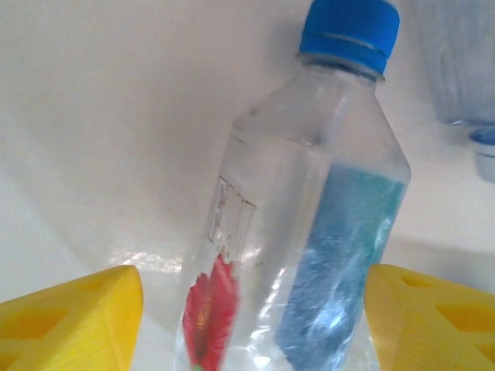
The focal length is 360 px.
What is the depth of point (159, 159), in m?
0.146
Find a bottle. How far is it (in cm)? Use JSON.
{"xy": [268, 234], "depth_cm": 9.7}
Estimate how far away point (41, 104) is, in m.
0.135
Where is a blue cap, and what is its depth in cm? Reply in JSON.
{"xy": [352, 25], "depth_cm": 10.7}
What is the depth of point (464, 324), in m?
0.070
